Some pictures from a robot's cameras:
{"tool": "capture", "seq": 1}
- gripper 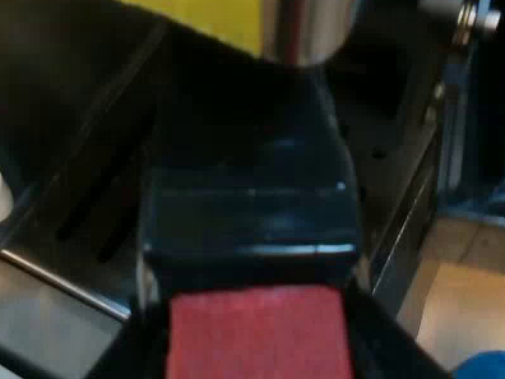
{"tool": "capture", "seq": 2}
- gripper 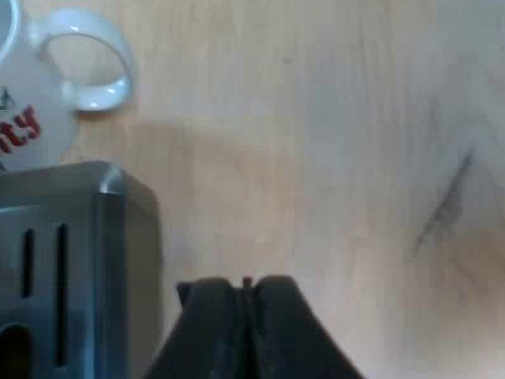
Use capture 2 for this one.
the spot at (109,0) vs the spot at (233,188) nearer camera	spot at (233,188)
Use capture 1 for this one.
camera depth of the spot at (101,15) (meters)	0.26
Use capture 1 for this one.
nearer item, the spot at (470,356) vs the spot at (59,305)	spot at (59,305)
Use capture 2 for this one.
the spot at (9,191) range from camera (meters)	0.37
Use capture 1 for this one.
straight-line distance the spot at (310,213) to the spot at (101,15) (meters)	0.19
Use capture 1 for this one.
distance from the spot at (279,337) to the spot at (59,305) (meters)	0.18
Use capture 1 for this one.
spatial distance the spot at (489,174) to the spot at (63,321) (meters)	0.14
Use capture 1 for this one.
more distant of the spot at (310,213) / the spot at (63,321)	spot at (63,321)
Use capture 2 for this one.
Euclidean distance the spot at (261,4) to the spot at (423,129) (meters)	0.13
